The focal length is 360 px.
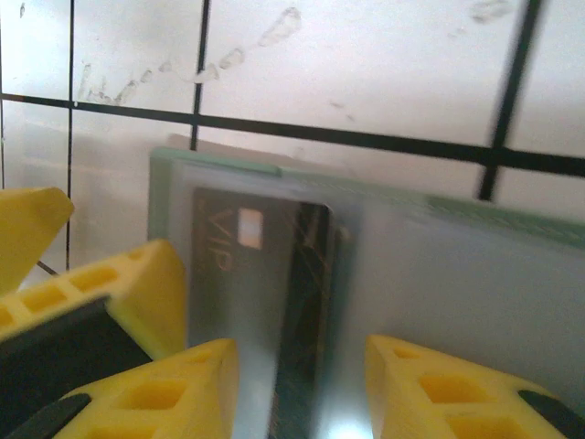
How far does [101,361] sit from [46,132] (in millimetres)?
180

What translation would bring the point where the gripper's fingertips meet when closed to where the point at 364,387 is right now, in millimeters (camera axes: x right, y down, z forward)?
(17, 10, 4)

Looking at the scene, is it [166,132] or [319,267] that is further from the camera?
[166,132]

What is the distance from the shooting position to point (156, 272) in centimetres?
10.3

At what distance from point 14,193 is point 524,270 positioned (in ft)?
0.649

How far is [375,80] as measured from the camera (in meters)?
0.093

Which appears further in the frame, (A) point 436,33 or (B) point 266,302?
(B) point 266,302

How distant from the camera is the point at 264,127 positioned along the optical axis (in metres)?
0.115

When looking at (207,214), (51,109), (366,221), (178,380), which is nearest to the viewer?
(178,380)

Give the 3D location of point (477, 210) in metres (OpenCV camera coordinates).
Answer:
(0.041, -0.003, 0.080)

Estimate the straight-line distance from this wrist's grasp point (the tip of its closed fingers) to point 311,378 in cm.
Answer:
1.6

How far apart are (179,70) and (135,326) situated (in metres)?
0.096

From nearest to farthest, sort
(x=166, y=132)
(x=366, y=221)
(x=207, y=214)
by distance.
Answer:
(x=366, y=221), (x=207, y=214), (x=166, y=132)

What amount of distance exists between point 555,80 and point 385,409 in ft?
0.245

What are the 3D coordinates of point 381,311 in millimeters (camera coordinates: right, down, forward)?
(23, 22, 92)

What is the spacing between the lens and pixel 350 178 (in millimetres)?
99

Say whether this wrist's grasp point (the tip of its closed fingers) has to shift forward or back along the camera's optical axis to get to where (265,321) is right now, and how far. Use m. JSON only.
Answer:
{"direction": "forward", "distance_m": 0.017}

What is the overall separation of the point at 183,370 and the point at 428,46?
9.1cm

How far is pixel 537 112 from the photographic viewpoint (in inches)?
2.89

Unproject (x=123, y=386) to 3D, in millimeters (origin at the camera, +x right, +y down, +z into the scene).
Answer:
(-32, 31, 68)

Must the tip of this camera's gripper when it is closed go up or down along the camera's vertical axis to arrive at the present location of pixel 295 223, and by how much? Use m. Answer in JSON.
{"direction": "up", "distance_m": 0.034}

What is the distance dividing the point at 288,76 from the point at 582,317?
0.093 m

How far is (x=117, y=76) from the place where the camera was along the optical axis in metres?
0.160

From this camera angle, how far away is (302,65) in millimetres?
105

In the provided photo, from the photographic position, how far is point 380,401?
0.077m

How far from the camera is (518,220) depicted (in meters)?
0.076
